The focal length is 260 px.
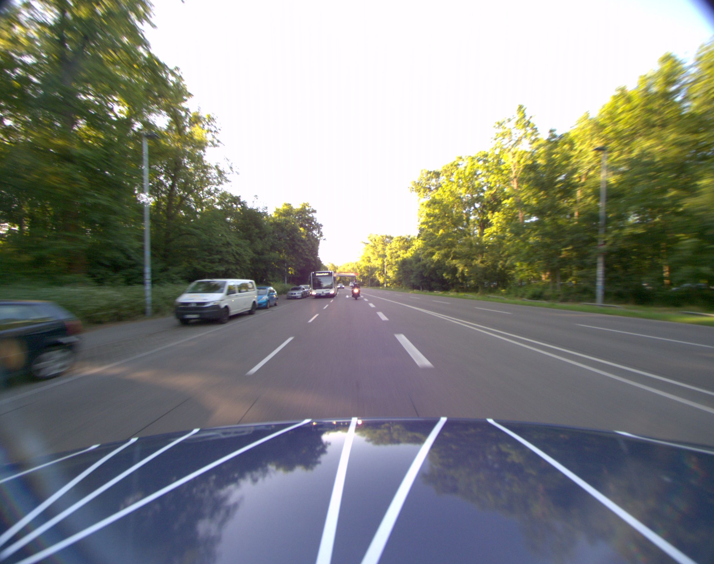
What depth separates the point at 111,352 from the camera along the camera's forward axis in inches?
277

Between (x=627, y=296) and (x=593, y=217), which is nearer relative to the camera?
(x=593, y=217)

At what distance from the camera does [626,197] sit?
14671 mm

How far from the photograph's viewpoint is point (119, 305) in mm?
10614

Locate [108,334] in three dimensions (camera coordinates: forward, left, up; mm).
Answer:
(9187, 8774, -1845)

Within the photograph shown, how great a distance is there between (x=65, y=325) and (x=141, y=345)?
2.98m

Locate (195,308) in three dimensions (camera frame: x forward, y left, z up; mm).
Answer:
(10394, 6431, -1059)

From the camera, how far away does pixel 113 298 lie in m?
10.4

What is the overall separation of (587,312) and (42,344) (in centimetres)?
1698

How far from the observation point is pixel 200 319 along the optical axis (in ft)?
33.6

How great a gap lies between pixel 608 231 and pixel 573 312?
279 inches

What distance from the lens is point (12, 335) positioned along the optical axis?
4443mm

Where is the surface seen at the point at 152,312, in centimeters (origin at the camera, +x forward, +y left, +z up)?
(1259, 985, -150)

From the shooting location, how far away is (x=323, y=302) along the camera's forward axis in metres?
23.0

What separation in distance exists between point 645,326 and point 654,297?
9.91 m

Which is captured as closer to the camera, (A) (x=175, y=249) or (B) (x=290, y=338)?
(B) (x=290, y=338)

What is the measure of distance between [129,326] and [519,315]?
16550 millimetres

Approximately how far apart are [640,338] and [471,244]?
28.1 metres

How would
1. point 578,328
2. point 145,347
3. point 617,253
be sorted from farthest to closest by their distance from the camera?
point 617,253, point 578,328, point 145,347

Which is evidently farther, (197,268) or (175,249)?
(197,268)

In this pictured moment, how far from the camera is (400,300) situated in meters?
22.4

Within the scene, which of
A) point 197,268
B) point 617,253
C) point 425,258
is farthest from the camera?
point 425,258

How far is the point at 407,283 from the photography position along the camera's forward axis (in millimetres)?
52872
